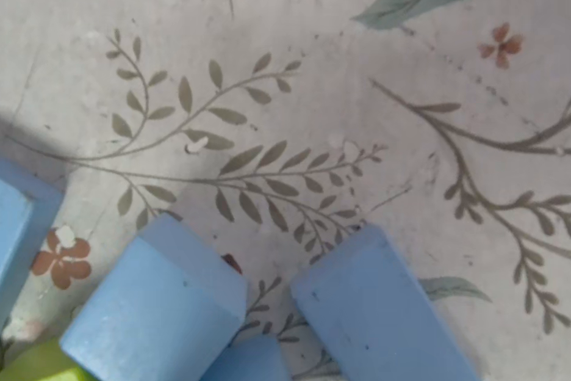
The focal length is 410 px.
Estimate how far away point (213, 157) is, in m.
0.114
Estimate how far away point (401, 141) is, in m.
0.114
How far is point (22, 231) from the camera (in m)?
0.104
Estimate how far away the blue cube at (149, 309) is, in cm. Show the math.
True size ~ 3.0 cm
Endpoints: (107, 276), (213, 360)
Apparent size = sqrt((213 - 107)**2 + (360 - 276)**2) = 135 px
Depth = focal length * true size / apparent size = 410 * 3.0 / 135 = 9.1 cm
